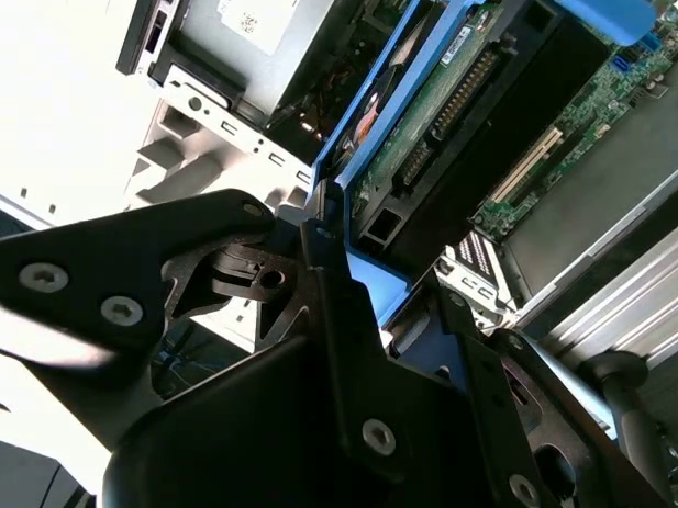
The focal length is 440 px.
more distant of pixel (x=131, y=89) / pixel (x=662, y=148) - Pixel (x=131, y=89)
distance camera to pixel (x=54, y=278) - 7cm
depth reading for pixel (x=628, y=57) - 37cm
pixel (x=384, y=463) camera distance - 6cm
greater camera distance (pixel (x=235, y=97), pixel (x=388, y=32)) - Pixel (x=388, y=32)
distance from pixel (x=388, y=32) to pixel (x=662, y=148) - 23cm
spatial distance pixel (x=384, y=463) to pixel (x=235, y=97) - 27cm
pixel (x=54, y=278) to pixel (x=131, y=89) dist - 47cm
